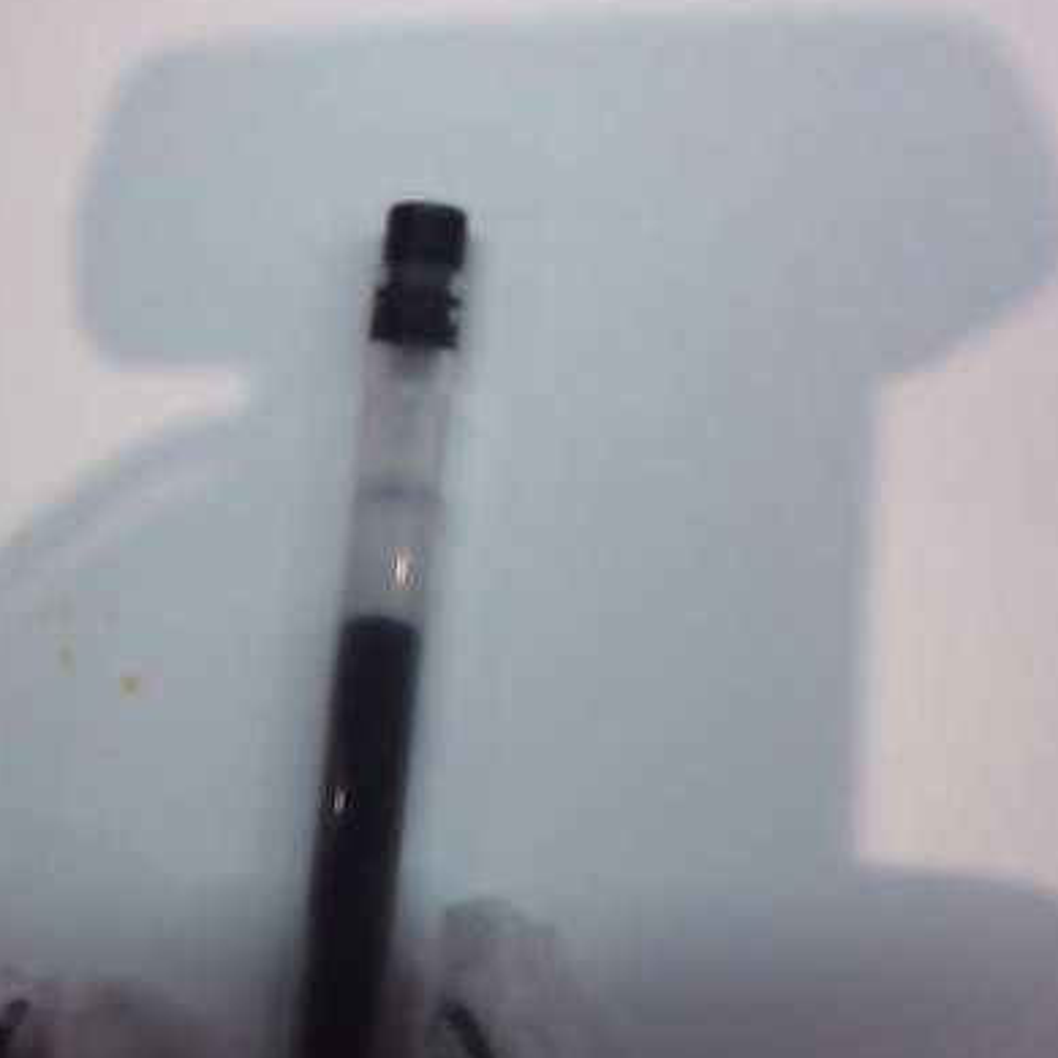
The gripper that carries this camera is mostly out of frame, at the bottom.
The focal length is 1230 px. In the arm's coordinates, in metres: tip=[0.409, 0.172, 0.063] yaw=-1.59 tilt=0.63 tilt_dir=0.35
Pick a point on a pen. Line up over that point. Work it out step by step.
Pen: at (379, 711)
Where the gripper would land: (298, 965)
Gap right in the image: about 0.007 m
Gap up in the image: about 0.023 m
Image right, in the arm's axes = (cos(yaw), sin(yaw)) = (cos(-1.59), sin(-1.59)) = (-0.019, -1.000)
Image up, in the arm's axes = (-sin(yaw), cos(yaw)) = (1.000, -0.019)
Move = gap right * image right + gap up * image up = 0.007 * (-0.019, -1.000) + 0.023 * (1.000, -0.019) = (0.023, -0.007) m
Target = tip + move = (0.409, 0.172) + (0.023, -0.007) = (0.432, 0.165) m
Length of the move = sqrt(0.023^2 + (-0.007)^2) = 0.024 m
Already lined up (within 0.02 m)? 0.024 >= 0.02, so no
